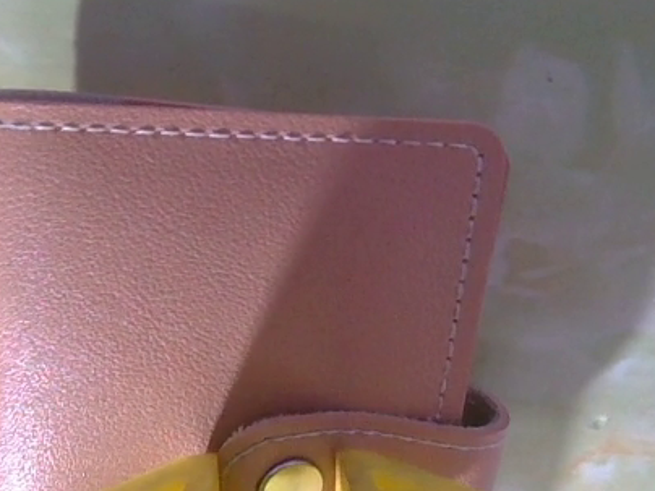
the snap strap at column 292, row 490 camera range	8.7 centimetres
estimated depth of the surface at column 349, row 258	8.3 centimetres
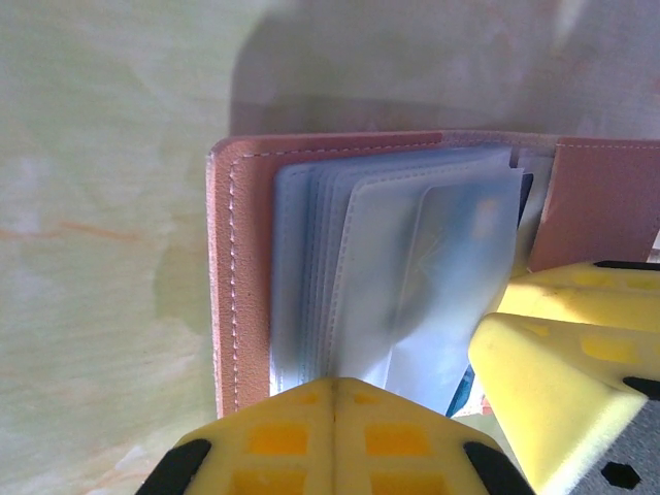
the surface at column 482, row 242 camera range	10.5 centimetres
estimated depth of the surface at column 111, row 345	7.5 centimetres
